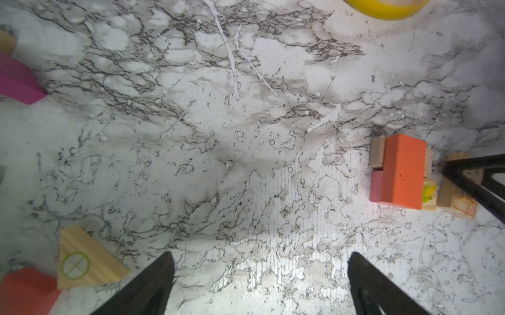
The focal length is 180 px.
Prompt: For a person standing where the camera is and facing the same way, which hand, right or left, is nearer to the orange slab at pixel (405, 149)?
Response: right

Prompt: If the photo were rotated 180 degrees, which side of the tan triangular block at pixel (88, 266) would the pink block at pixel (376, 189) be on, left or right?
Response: left

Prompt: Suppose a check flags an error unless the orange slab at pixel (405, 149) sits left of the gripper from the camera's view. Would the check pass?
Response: no

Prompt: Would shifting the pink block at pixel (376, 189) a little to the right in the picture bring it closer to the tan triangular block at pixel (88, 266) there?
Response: no

